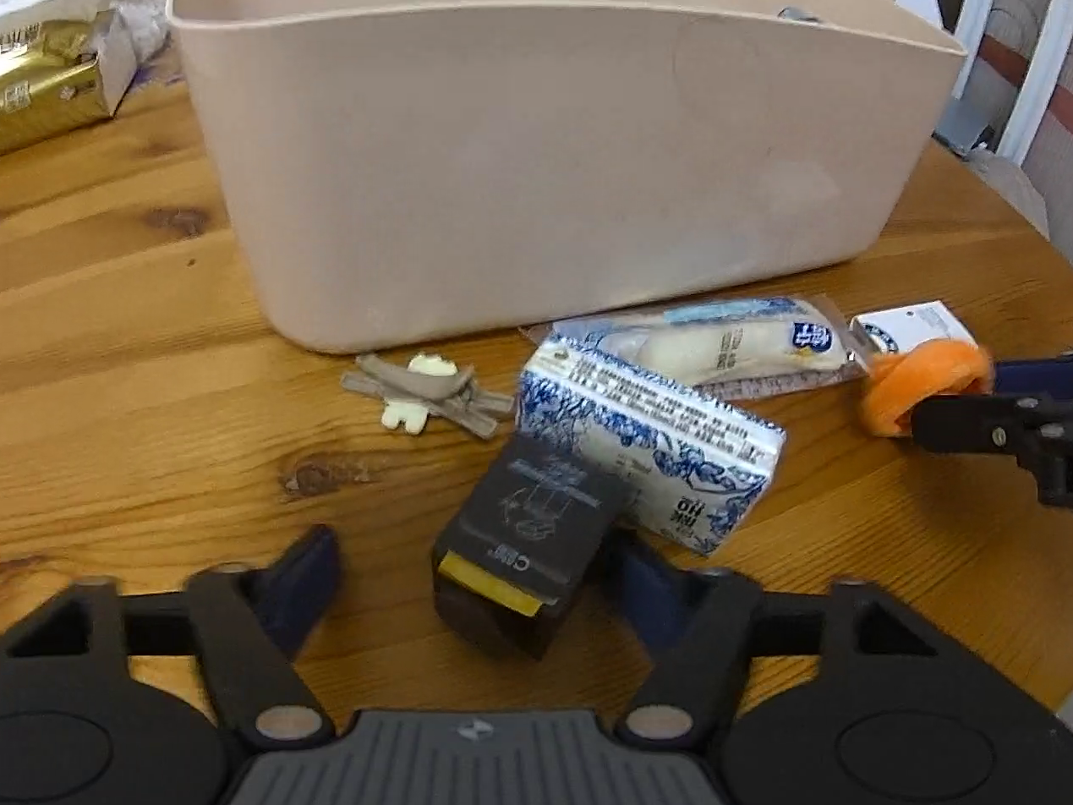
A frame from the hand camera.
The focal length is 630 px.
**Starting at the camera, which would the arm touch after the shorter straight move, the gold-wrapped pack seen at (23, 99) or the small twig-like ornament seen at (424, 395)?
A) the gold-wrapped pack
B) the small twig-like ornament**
B

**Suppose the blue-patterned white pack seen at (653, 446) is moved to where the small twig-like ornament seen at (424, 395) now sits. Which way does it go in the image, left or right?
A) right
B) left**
B

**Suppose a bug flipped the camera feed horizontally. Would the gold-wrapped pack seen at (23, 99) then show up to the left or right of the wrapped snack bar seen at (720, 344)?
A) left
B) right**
B

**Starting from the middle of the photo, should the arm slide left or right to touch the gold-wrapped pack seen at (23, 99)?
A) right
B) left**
B

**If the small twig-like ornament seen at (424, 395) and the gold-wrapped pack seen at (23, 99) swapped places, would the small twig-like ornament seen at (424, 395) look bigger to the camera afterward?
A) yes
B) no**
B

